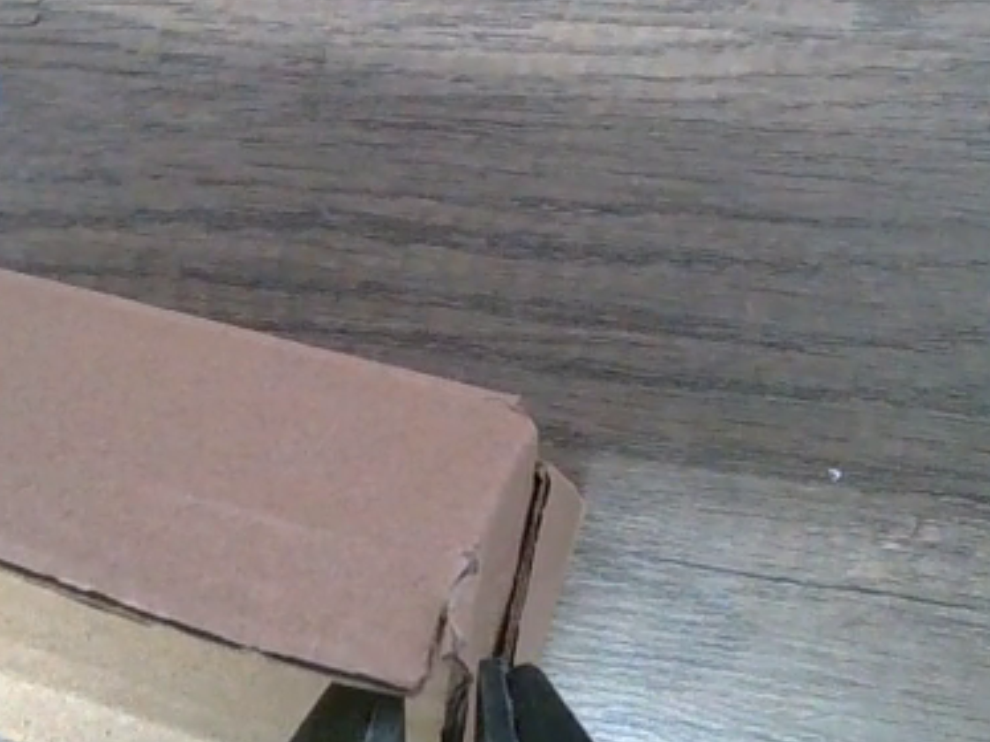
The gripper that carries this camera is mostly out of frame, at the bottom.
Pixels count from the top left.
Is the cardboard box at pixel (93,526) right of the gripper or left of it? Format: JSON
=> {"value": "left"}
